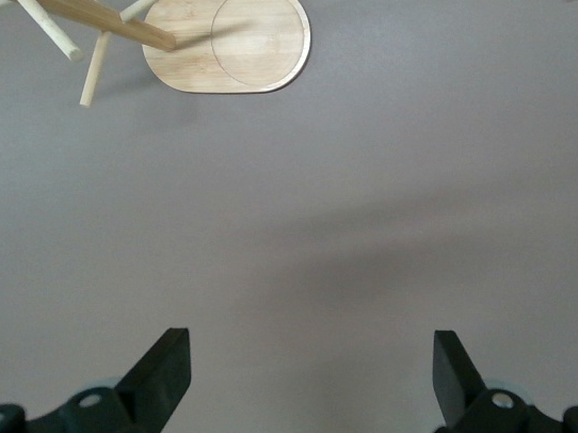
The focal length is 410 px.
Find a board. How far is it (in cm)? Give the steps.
Position in the image: (242, 32)
Edge pixels: (176, 39), (309, 34)
Apparent size = sqrt((309 - 176)**2 + (39 - 34)**2) = 133 px
Physical size ~ 17.3 cm
Distance = focal length * physical size / apparent size = 410 * 17.3 / 133 = 53.3 cm
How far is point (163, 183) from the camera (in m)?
0.569
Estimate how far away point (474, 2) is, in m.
0.506
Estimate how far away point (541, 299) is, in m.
0.562
